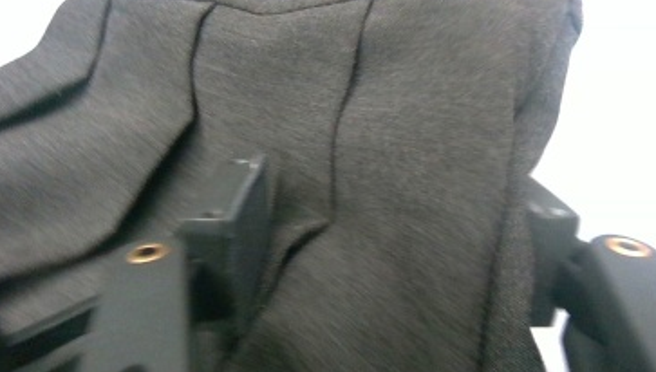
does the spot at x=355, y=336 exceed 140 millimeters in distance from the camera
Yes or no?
No.
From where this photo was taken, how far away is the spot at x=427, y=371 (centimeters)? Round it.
~9 centimeters.
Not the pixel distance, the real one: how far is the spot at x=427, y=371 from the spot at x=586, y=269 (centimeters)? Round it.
~4 centimeters.
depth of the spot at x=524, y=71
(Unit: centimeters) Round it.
~11 centimeters.
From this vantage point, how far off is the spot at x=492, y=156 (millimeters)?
~98 millimeters.
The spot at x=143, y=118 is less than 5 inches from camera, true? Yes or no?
No.
